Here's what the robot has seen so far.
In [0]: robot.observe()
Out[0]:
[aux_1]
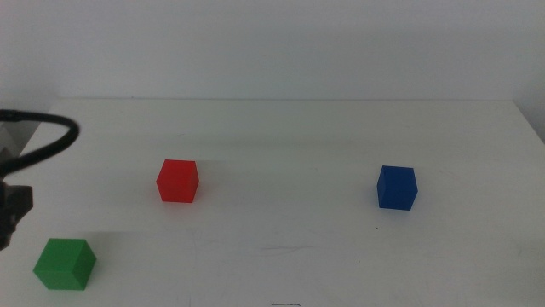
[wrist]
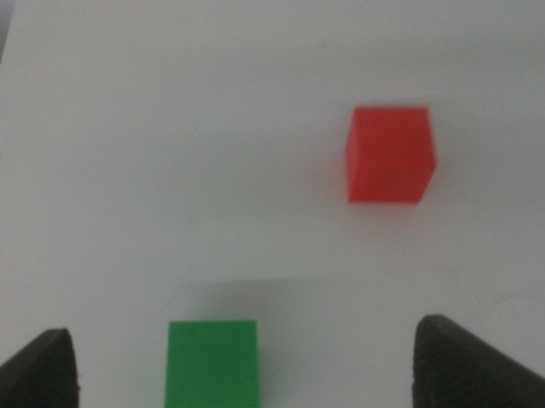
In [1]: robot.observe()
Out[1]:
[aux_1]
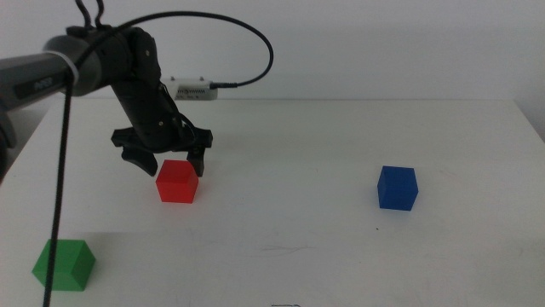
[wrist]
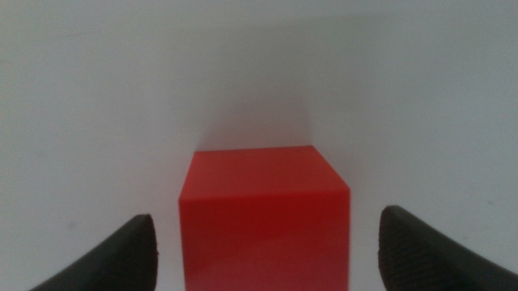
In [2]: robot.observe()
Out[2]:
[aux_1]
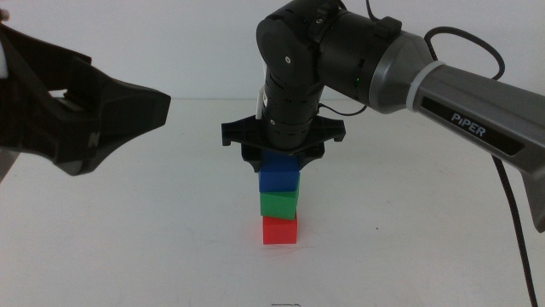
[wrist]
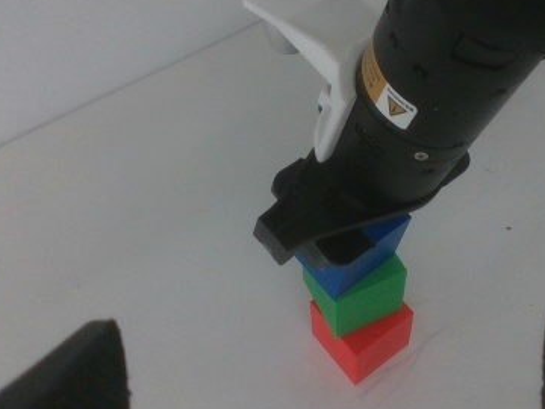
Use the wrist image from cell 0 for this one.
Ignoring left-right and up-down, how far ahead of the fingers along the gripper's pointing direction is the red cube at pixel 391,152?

251 millimeters.

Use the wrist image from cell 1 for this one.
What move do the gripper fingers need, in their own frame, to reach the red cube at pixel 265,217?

Left by 3 millimeters / up by 13 millimeters / back by 10 millimeters.

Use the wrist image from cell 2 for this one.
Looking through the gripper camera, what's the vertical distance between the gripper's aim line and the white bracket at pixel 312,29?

Up by 28 millimeters.

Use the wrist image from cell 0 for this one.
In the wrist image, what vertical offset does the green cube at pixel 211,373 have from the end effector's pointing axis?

Down by 114 millimeters.

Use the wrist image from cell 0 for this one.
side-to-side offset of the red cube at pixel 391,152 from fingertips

Right by 100 millimeters.

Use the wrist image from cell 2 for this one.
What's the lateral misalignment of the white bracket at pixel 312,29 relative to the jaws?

Left by 7 millimeters.

